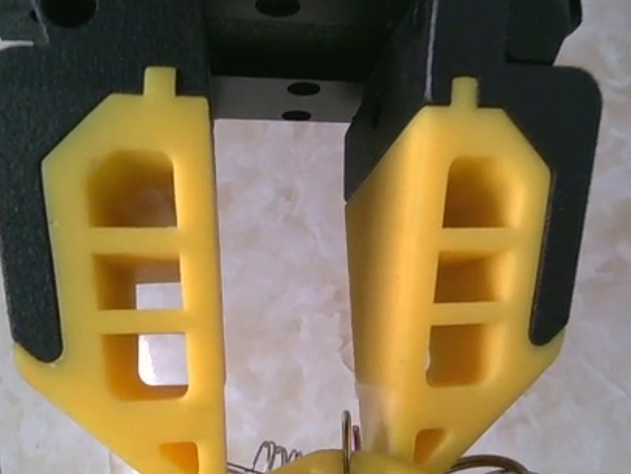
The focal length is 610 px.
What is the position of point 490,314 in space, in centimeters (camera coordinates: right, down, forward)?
(2.6, 1.2, 8.9)

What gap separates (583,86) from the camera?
84 millimetres

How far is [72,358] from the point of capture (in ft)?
0.270

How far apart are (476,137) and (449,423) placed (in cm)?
4.3

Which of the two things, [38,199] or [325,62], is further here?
[325,62]

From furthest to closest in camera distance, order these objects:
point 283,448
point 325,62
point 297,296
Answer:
point 297,296
point 283,448
point 325,62

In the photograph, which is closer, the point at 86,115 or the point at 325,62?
the point at 86,115

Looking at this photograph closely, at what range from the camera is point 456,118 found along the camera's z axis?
82 mm

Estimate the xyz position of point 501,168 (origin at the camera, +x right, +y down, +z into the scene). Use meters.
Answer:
(0.027, -0.010, 0.086)

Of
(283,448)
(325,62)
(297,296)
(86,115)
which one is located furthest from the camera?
(297,296)

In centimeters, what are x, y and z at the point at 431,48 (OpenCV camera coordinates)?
(1.5, -2.5, 8.1)

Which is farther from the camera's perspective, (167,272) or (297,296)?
(297,296)

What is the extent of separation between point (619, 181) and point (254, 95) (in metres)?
0.392

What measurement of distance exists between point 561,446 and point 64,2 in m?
0.389

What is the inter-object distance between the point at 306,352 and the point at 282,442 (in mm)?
64

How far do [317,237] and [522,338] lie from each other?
0.383m

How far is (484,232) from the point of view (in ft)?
0.285

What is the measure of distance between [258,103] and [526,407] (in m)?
0.331

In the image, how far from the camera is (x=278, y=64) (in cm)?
11.9

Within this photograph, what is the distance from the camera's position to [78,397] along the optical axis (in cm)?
8.3

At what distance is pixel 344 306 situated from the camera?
44.5cm

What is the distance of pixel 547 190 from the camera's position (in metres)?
0.087

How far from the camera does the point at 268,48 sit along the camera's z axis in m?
0.114
